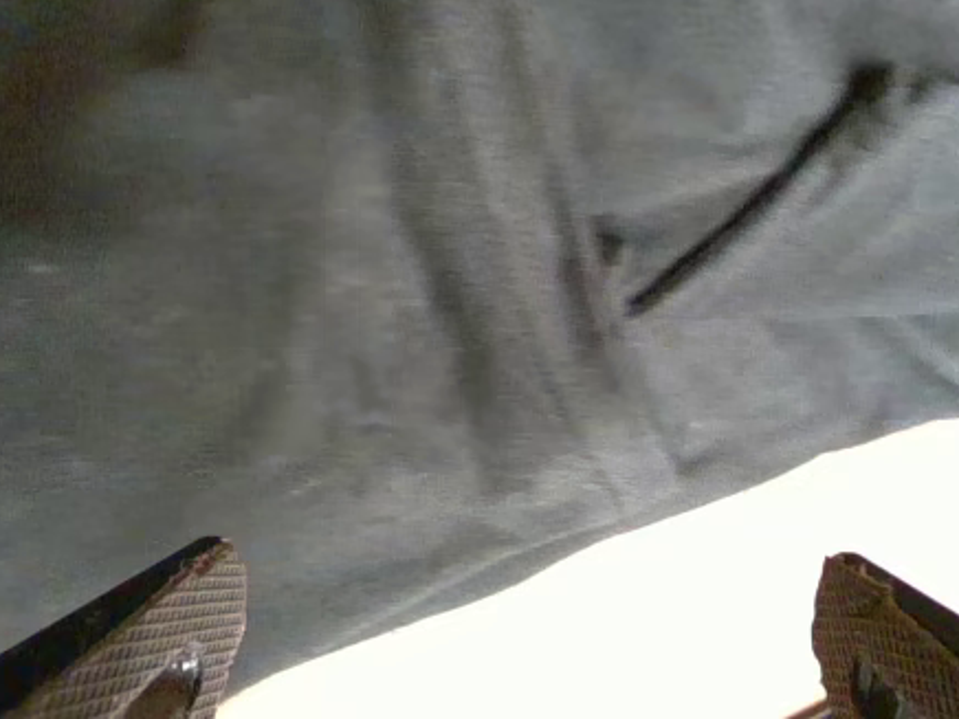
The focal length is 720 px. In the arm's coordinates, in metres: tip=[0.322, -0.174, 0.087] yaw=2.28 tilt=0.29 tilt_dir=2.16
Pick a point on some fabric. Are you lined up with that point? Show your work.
Fabric: at (397, 247)
Going straight down, the gripper lands at: (424, 294)
Offset right in the image ~ -0.005 m
Offset up in the image ~ 0.014 m
Image right, in the arm's axes = (cos(yaw), sin(yaw)) = (cos(2.28), sin(2.28)) = (-0.651, 0.759)
Image up, in the arm's axes = (-sin(yaw), cos(yaw)) = (-0.759, -0.651)
Move = offset right * image right + offset up * image up = -0.005 * (-0.651, 0.759) + 0.014 * (-0.759, -0.651) = (-0.007, -0.013) m
Goal = tip + move = (0.322, -0.174) + (-0.007, -0.013) = (0.315, -0.187) m
Distance to move = sqrt((-0.007)**2 + (-0.013)**2) = 0.015 m
Lined up (within 0.02 m)? 0.015 < 0.02, so yes
